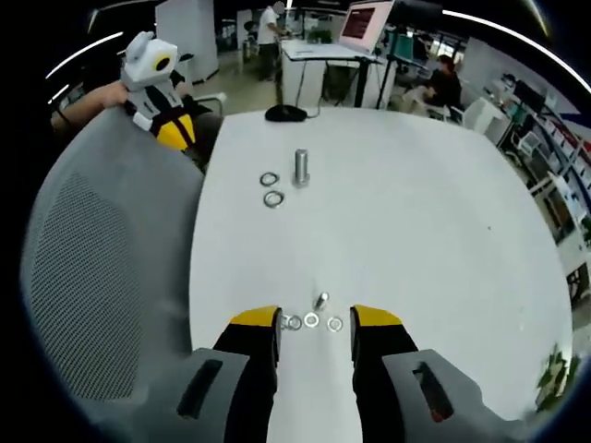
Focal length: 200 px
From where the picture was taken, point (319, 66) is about 1.62 meters away.
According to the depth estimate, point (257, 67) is 3.44 meters from the camera.
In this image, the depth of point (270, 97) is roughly 2.42 meters.
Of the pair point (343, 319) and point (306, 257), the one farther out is point (306, 257).
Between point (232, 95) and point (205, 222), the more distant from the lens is point (232, 95).
